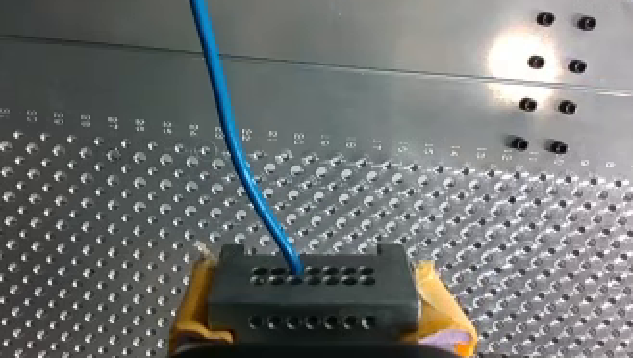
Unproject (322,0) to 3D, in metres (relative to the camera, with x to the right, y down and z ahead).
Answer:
(0.004, -0.125, 0.414)

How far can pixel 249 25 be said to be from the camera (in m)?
0.417

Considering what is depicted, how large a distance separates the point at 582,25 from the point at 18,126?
417 mm

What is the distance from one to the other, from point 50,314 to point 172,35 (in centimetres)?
25.1

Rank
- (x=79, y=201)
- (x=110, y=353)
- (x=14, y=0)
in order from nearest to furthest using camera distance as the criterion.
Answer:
(x=14, y=0), (x=79, y=201), (x=110, y=353)

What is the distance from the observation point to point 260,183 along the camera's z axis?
450 mm

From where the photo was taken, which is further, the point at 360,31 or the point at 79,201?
the point at 79,201

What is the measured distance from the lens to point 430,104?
0.437 m

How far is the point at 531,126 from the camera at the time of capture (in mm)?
443

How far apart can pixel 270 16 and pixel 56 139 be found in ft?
0.608

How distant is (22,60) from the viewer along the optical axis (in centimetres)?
41.9

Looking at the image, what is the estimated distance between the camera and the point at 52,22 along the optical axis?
412mm

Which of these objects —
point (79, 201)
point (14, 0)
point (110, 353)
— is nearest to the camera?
point (14, 0)

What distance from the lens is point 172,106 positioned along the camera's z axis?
431mm

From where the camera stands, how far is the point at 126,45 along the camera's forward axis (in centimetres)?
41.8

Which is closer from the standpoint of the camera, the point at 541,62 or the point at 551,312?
the point at 541,62

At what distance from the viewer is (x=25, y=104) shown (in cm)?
42.7

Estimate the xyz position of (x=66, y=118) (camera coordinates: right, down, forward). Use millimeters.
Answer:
(-187, -45, 431)

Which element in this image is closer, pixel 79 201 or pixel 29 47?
pixel 29 47

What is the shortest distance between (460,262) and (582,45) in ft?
0.609

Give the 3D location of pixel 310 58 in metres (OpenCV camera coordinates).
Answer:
(-0.004, -0.087, 0.425)

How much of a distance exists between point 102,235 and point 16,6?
0.178 meters
